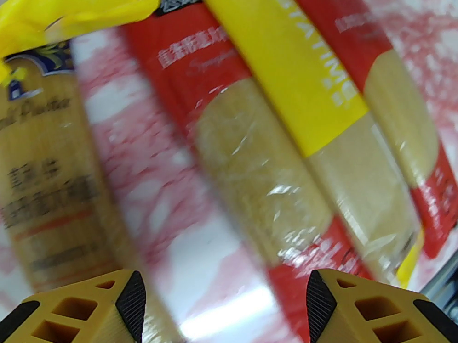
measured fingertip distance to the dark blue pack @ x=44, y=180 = 117 mm
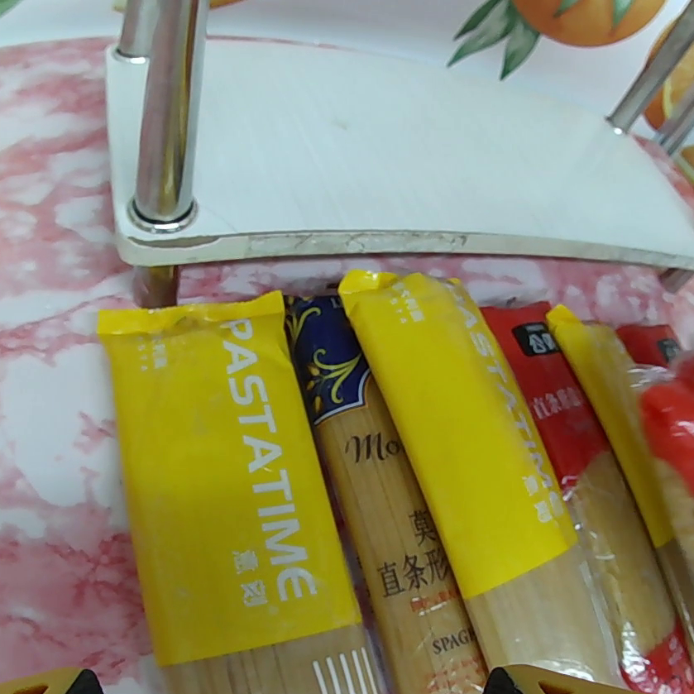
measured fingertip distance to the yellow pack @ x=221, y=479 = 134 mm
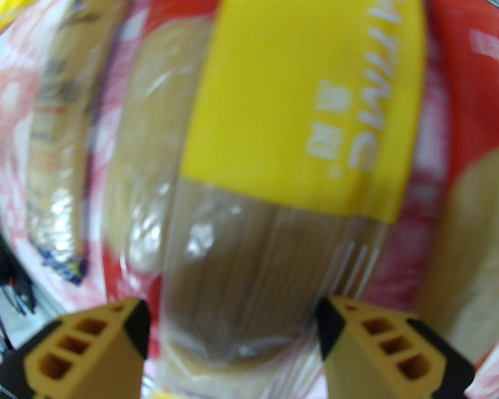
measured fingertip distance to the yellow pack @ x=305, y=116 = 75 mm
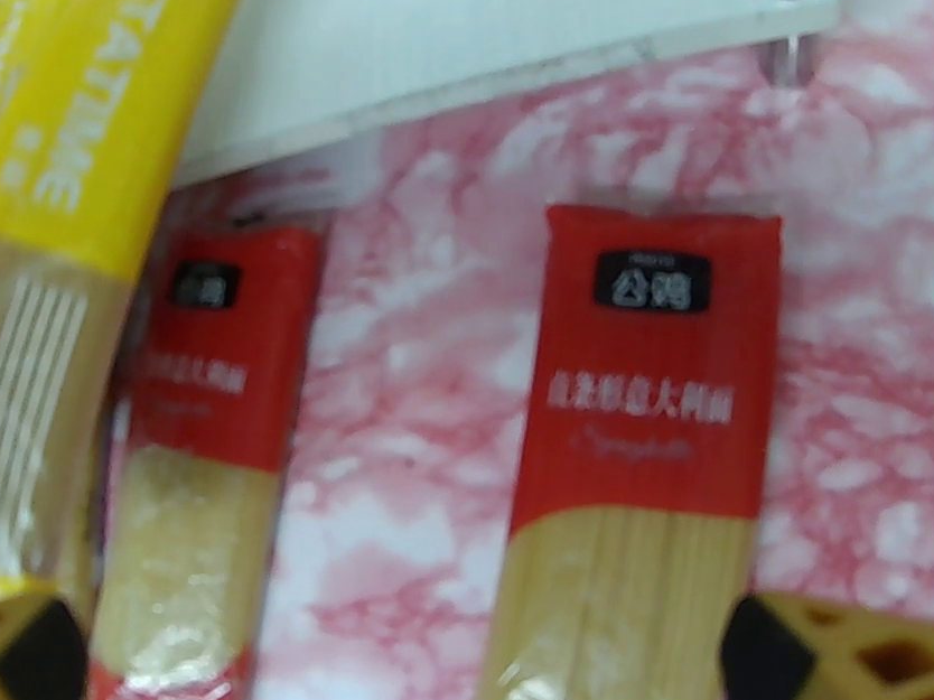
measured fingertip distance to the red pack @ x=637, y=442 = 155 mm
